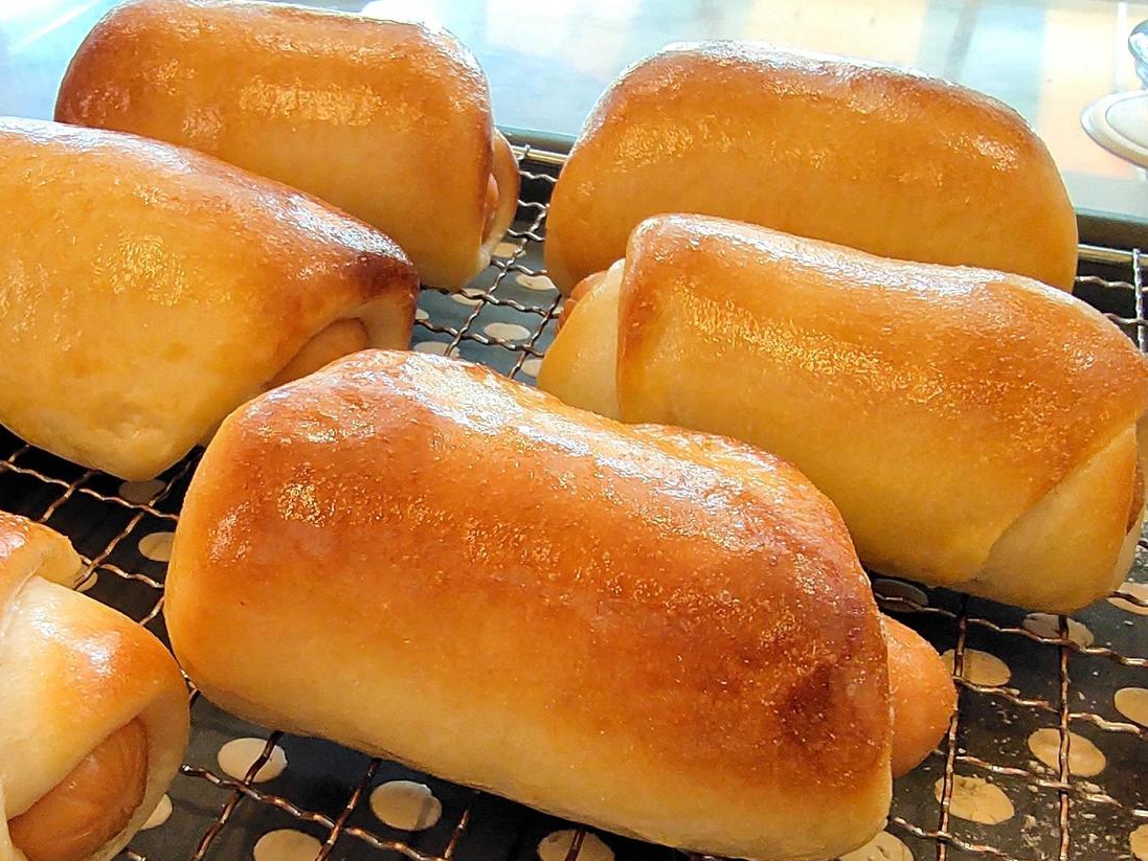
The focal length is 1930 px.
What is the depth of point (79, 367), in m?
0.333
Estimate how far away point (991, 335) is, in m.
0.312
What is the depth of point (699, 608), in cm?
26.8
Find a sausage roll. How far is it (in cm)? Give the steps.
Location: (571, 549)
Edge pixels: (188, 495), (888, 725)
Size in pixels = sqrt((888 - 188)^2 + (725 - 495)^2) = 737 px
Actual size: about 10.5 cm
Depth = focal length * actual size / size in pixels = 1930 * 10.5 / 737 = 27.5 cm
